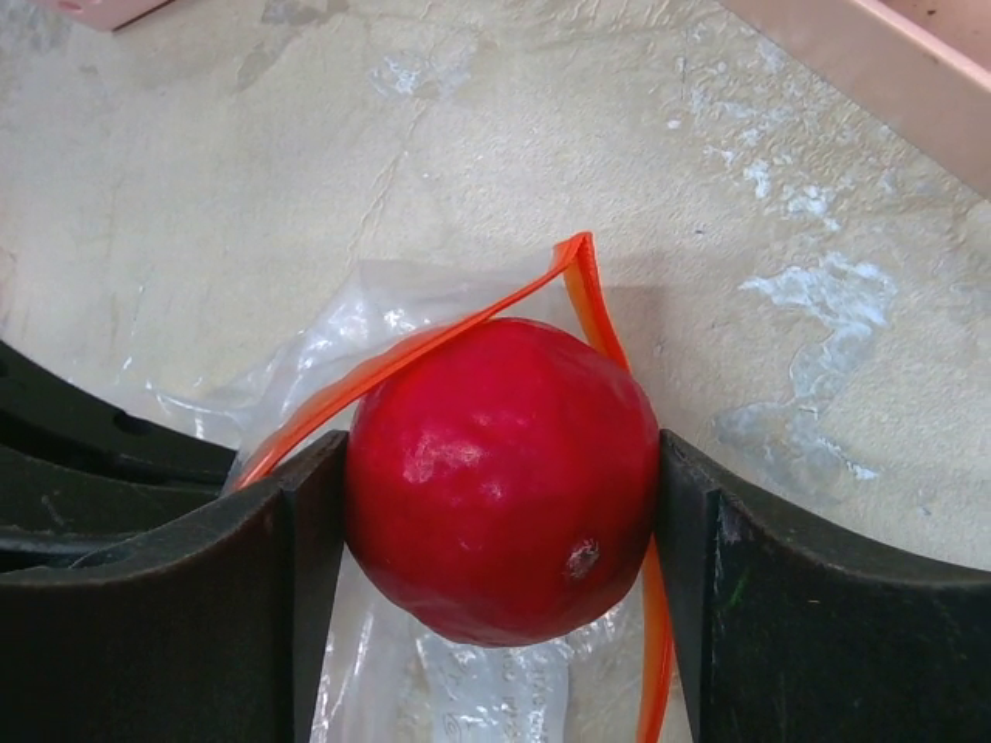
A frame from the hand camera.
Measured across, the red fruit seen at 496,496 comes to 0.064 m.
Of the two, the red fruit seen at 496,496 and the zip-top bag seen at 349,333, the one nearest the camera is the red fruit.
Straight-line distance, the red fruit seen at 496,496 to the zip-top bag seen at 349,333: 0.130 m.
